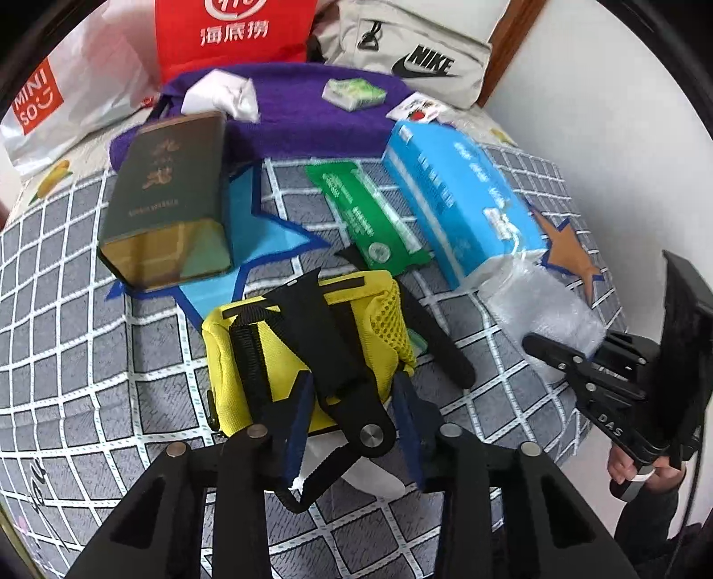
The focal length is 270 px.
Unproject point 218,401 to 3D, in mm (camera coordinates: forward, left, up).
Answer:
(110, 61, -42)

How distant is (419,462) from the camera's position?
0.225 feet

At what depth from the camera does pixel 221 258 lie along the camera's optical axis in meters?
0.153

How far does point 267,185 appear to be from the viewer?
202 millimetres

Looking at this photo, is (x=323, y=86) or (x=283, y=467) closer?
(x=283, y=467)

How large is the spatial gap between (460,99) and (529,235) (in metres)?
0.401

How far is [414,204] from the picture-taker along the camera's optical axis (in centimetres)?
22.3

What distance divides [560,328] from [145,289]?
0.979 ft

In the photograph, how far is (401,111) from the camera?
0.280 m

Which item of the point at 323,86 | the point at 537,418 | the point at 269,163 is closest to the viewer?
the point at 537,418

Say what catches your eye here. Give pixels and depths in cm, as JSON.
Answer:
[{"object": "yellow pouch", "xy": [285, 352], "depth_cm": 12.4}]

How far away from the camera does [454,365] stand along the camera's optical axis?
17.7cm

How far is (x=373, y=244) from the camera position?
0.202m

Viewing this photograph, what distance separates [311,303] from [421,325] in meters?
0.088

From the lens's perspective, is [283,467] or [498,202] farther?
[498,202]

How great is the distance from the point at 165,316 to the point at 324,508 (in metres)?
0.155

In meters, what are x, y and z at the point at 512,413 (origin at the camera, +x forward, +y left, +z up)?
(0.179, -0.127, -0.082)

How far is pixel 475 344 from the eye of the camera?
19.5cm
